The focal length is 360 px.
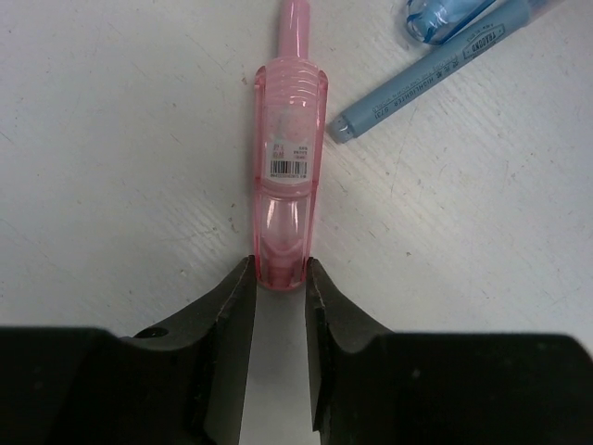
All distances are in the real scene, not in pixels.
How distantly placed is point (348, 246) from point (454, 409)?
0.400 ft

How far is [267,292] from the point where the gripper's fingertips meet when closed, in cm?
1.3

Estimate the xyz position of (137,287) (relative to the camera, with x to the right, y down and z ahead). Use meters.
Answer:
(-0.067, 0.025, 0.151)

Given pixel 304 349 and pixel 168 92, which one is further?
pixel 304 349

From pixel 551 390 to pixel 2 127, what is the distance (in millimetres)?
180

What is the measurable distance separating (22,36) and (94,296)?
0.335ft

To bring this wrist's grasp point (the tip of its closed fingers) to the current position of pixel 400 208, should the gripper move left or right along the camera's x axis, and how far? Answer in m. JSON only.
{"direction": "right", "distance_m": 0.049}

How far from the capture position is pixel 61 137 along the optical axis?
139mm

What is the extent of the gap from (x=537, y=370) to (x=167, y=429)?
5.1 cm

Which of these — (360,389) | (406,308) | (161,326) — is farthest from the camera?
(406,308)

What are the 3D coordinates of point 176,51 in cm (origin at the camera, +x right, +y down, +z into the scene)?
(-4.5, -6.7, 13.6)

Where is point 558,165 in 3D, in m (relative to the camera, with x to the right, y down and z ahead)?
(0.109, -0.026, 0.149)

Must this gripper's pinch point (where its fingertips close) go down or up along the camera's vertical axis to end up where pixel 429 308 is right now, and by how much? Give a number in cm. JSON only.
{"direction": "down", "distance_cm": 1.9}

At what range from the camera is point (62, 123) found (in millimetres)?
139

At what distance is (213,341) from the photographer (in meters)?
0.072

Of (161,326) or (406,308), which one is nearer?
(161,326)

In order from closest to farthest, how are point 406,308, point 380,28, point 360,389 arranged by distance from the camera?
1. point 360,389
2. point 380,28
3. point 406,308

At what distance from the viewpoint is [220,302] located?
9.6 centimetres

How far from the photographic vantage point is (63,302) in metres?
0.151

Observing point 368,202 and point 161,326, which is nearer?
point 161,326

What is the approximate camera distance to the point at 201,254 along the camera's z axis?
150 millimetres

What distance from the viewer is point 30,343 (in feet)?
0.109

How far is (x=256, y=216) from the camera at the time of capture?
141mm

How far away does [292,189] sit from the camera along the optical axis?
0.439ft

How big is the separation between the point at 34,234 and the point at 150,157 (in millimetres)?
58

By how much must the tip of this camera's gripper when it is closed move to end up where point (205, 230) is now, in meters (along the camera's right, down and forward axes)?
(-0.031, -0.016, -0.001)

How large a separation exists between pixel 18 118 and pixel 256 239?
0.336ft
